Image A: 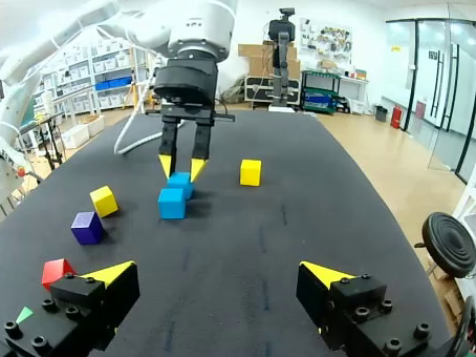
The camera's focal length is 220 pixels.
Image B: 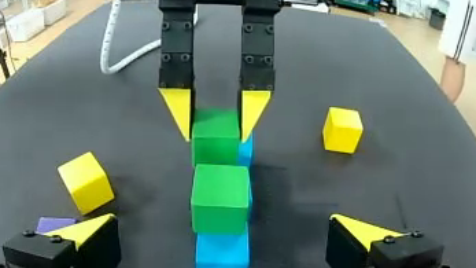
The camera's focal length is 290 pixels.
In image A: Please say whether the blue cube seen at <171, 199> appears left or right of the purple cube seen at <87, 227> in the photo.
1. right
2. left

1

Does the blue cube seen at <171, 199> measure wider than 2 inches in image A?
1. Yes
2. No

2

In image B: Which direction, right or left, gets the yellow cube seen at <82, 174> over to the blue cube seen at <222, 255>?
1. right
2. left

1

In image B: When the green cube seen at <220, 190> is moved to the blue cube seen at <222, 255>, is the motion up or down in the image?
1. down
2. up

1

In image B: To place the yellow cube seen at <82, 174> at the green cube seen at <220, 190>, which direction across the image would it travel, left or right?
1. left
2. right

2

